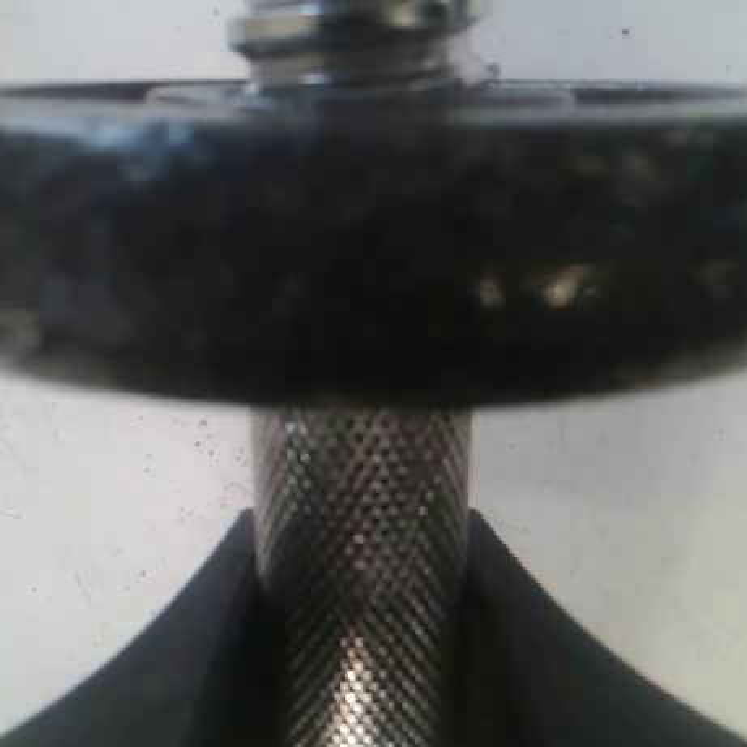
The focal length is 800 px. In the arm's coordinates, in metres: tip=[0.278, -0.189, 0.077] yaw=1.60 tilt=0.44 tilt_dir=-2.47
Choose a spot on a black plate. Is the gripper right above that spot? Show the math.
Black plate: at (200, 214)
Where the gripper would land: (358, 565)
Error right in the picture ≈ -0.008 m
Error up in the picture ≈ 0.047 m
Picture right, in the arm's axes = (cos(yaw), sin(yaw)) = (cos(1.60), sin(1.60)) = (-0.029, 1.000)
Picture up, in the arm's axes = (-sin(yaw), cos(yaw)) = (-1.000, -0.029)
Move = error right · picture right + error up · picture up = -0.008 · (-0.029, 1.000) + 0.047 · (-1.000, -0.029) = (-0.047, -0.009) m
New position = tip + move = (0.278, -0.189) + (-0.047, -0.009) = (0.231, -0.198) m
Distance to move = √((-0.047)² + (-0.009)²) = 0.048 m
Lined up (within 0.02 m)? 0.048 ≥ 0.02, so no
